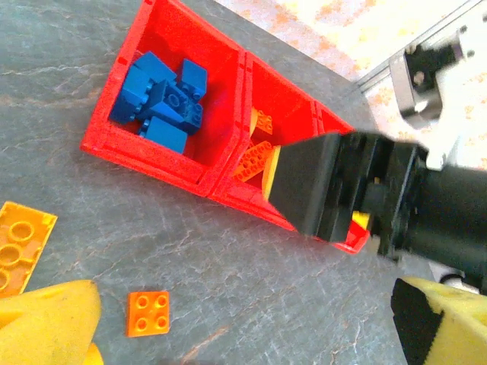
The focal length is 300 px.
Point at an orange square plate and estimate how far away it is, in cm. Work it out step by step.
Location: (148, 313)
Endpoints: (126, 314), (170, 314)
Size in pixels = 170 - 126 = 44 px
True size ~ 3.3 cm
Distance = focal length * true size / size in pixels = 300 * 3.3 / 44 = 22.5 cm
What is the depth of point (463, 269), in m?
0.15
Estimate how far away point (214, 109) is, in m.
0.33
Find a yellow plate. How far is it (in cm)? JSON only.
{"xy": [19, 243], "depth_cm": 19.2}
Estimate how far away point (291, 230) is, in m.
0.35
